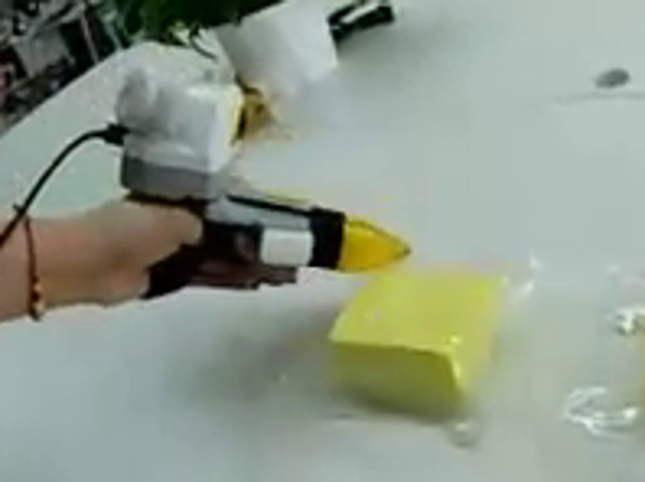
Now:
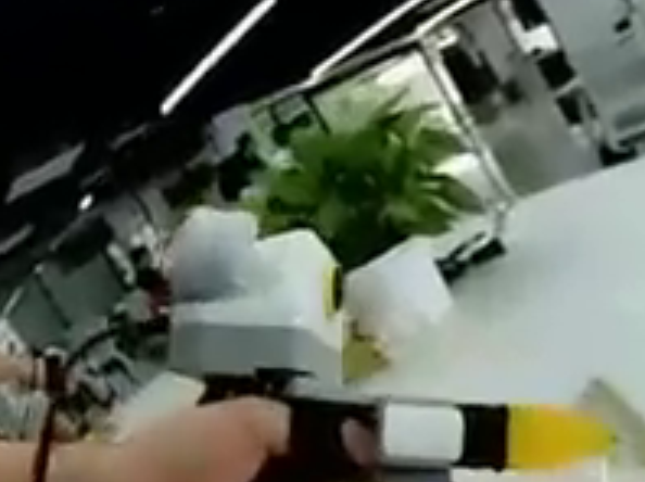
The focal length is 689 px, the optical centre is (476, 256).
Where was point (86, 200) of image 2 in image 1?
out of view
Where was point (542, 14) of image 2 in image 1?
out of view
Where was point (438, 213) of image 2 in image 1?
out of view
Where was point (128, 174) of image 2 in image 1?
out of view
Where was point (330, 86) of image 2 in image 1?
out of view
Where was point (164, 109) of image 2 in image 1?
out of view
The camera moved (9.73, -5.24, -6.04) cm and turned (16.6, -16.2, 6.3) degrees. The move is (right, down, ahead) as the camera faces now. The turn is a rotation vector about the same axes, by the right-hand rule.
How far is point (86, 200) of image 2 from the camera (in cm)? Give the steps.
Match in image 1: out of view, so can't triangulate
Estimated depth ≈ 513.2 cm
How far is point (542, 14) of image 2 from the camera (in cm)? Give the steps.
Match in image 1: out of view, so can't triangulate
Estimated depth ≈ 539.4 cm
